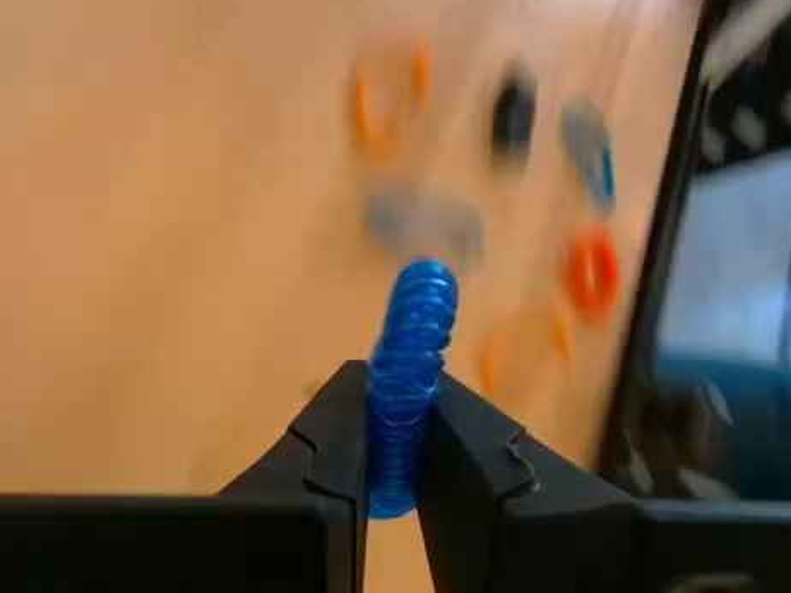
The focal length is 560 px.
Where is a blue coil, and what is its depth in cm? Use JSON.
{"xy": [406, 360], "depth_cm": 8.3}
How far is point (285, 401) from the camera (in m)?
0.274
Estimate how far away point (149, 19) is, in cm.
27.2
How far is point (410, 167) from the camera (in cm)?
32.7
